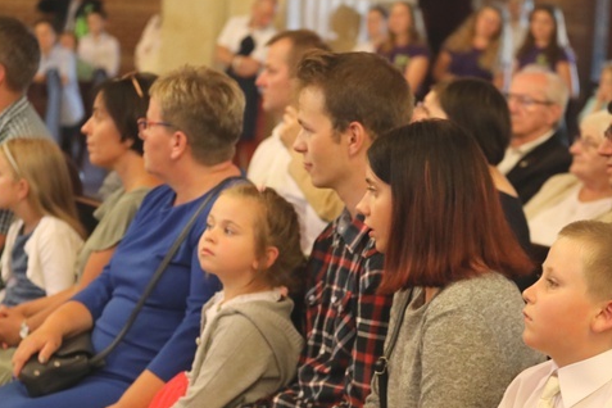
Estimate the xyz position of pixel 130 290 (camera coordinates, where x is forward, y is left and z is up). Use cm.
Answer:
(356, 47, -23)

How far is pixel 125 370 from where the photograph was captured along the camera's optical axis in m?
3.52

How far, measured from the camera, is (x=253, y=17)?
991 centimetres

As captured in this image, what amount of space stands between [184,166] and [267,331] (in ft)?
2.04

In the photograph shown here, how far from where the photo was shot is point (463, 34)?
9482 mm

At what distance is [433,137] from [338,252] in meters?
0.60

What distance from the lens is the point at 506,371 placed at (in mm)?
2394

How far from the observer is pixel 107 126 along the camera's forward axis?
397 centimetres

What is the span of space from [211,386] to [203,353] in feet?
0.31

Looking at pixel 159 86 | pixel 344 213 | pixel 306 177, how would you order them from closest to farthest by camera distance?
pixel 344 213
pixel 159 86
pixel 306 177

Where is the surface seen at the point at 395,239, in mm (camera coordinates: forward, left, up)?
(2486, -169, -66)

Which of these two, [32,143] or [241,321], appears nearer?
[241,321]

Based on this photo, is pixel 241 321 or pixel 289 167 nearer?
pixel 241 321

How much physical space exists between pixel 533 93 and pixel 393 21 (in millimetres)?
4411

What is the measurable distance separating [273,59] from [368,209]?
210 cm

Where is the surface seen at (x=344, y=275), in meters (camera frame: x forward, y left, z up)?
(2.92, -0.09, -0.16)

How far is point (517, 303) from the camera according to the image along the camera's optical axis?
8.00ft

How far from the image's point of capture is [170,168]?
3.50 m

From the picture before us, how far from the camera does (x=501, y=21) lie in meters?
9.30

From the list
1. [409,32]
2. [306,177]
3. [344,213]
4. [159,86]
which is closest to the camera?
[344,213]

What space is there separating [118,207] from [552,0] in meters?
13.8

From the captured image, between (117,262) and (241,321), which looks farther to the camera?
(117,262)

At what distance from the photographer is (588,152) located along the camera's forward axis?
4495 millimetres
